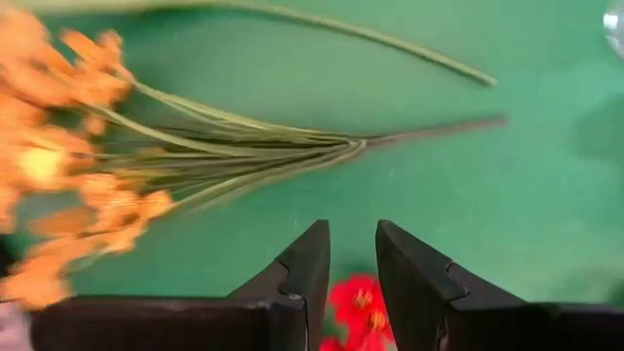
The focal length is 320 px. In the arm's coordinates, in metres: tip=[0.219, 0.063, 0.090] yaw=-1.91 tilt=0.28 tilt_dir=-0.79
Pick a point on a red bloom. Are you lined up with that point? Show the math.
Red bloom: at (360, 302)
Where the gripper would land: (312, 193)
Offset right in the picture ≈ 0.026 m
Offset up in the picture ≈ -0.065 m
Picture right, in the arm's axes = (cos(yaw), sin(yaw)) = (cos(-1.91), sin(-1.91)) = (-0.333, -0.943)
Picture up, in the arm's axes = (-sin(yaw), cos(yaw)) = (0.943, -0.333)
Move = offset right · picture right + offset up · picture up = 0.026 · (-0.333, -0.943) + (-0.065) · (0.943, -0.333) = (-0.070, -0.003) m
Target = tip + move = (0.219, 0.063) + (-0.070, -0.003) = (0.149, 0.060) m
Length of the move = √((-0.070)² + (-0.003)²) = 0.070 m
Lined up (within 0.02 m)? 0.070 ≥ 0.02, so no
